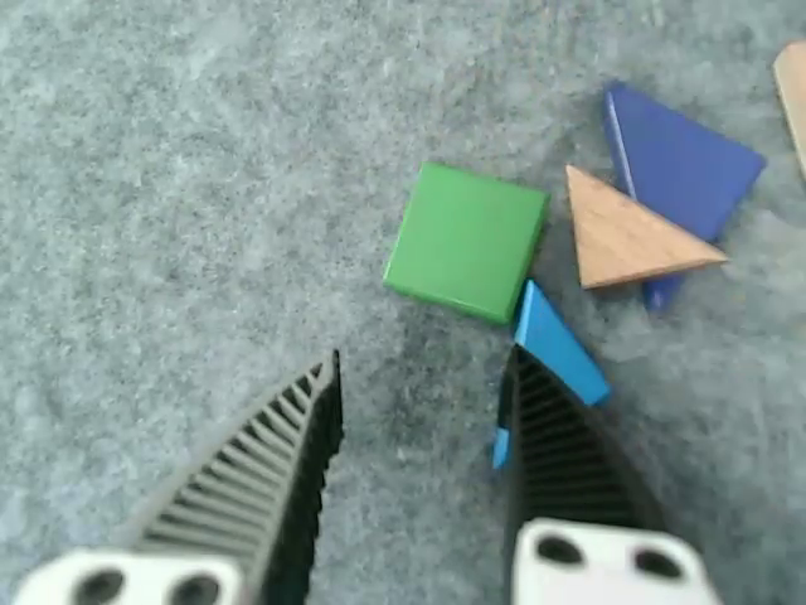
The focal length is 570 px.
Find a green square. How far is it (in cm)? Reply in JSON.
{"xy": [462, 251], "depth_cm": 13.6}
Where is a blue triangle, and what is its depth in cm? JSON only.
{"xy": [678, 167], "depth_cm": 13.6}
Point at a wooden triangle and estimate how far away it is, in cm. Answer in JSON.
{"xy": [627, 242], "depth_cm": 12.7}
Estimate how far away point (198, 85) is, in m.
0.160
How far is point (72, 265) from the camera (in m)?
0.153
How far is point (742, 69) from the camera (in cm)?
14.9
